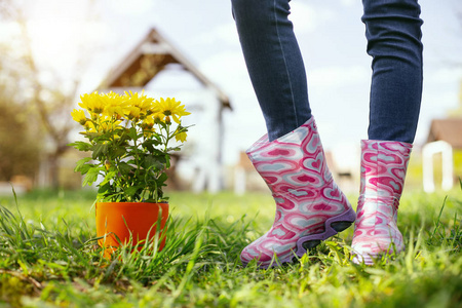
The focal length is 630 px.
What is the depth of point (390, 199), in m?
1.149
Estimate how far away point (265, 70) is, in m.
1.122
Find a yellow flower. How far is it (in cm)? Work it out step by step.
Pixel: (171, 109)
Edge pixels: (156, 102), (186, 115)
Apparent size = sqrt((186 - 156)**2 + (115 - 102)**2) = 33 px
True size ~ 6.3 cm
Distance = focal length * true size / apparent size = 630 * 6.3 / 33 = 120.3 cm
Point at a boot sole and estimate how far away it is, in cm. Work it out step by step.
Pixel: (318, 237)
Edge pixels: (244, 266), (355, 213)
Apparent size = sqrt((355 - 244)**2 + (266 - 213)**2) = 123 px
True size ~ 23.2 cm
Distance = focal length * true size / apparent size = 630 * 23.2 / 123 = 118.8 cm
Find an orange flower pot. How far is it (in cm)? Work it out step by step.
Pixel: (129, 223)
Edge pixels: (97, 228), (167, 217)
Apparent size = sqrt((167 - 97)**2 + (228 - 217)**2) = 71 px
True size ~ 13.1 cm
Distance = focal length * true size / apparent size = 630 * 13.1 / 71 = 116.2 cm
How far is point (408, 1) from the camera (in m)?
1.152
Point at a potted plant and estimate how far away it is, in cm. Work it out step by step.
Pixel: (129, 161)
Edge pixels: (129, 91), (133, 243)
Apparent size = sqrt((133 - 129)**2 + (243 - 91)**2) = 152 px
True size ~ 28.8 cm
Distance = focal length * true size / apparent size = 630 * 28.8 / 152 = 119.4 cm
